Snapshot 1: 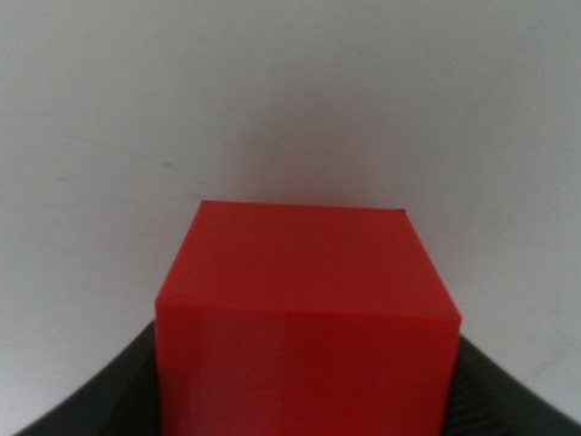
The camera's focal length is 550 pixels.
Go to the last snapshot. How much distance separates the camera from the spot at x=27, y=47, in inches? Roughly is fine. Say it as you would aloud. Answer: five inches
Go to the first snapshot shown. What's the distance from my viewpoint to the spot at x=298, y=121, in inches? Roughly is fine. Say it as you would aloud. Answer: six inches
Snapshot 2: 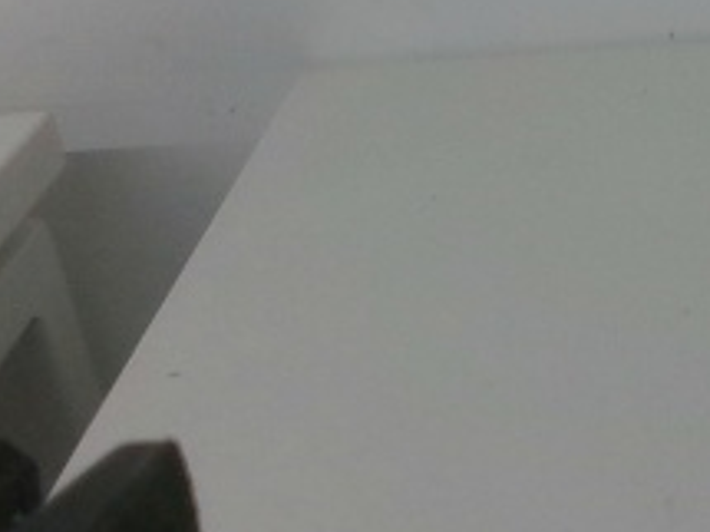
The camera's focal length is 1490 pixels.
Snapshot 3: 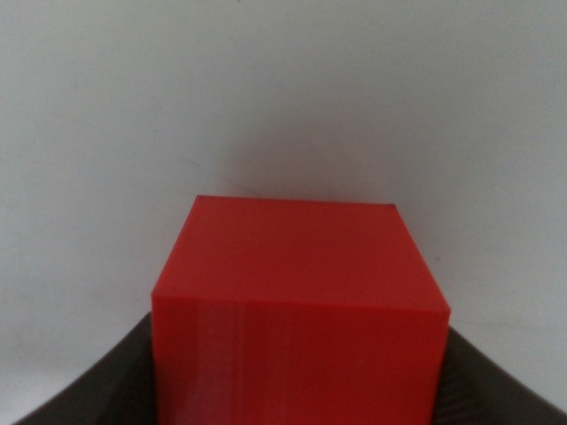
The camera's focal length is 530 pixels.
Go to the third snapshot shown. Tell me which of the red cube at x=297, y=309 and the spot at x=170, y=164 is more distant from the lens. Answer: the spot at x=170, y=164
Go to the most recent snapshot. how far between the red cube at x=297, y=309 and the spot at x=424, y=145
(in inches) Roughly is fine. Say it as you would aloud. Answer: three inches
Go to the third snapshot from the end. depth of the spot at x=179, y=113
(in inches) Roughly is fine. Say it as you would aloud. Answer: five inches
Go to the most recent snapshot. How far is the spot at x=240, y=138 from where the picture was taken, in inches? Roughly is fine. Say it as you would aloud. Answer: six inches
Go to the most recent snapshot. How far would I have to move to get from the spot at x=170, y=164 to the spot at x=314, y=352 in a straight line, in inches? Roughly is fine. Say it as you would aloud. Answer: three inches
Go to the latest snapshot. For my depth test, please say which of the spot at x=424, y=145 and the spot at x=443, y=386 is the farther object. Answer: the spot at x=424, y=145
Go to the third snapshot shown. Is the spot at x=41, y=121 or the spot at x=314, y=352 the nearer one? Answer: the spot at x=314, y=352
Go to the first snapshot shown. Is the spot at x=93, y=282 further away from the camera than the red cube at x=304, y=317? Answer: yes
